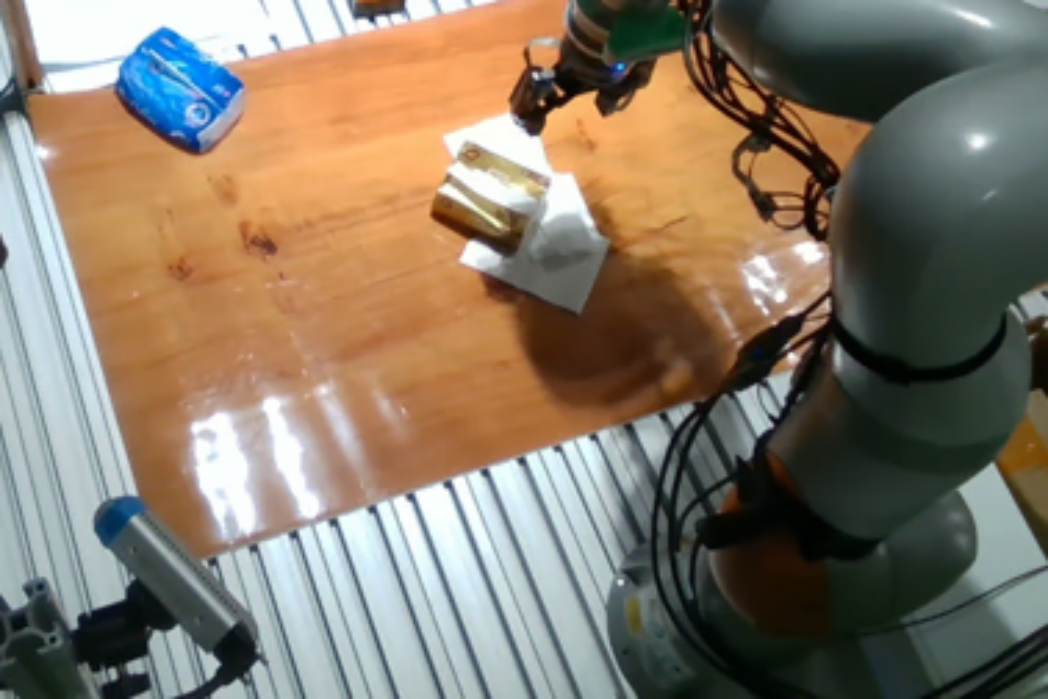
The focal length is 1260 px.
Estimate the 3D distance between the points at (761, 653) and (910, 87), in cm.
45.9
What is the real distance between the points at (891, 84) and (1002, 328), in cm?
17.3
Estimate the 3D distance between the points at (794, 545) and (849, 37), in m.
0.370
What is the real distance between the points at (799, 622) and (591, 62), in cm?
53.6
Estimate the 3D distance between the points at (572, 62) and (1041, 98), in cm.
54.2
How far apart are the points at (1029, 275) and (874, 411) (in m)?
0.163
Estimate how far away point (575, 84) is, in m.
1.253
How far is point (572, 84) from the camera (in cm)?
125.4
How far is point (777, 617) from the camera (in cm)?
95.8
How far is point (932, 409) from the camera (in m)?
0.817
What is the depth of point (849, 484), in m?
0.889
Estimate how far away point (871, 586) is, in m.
0.936
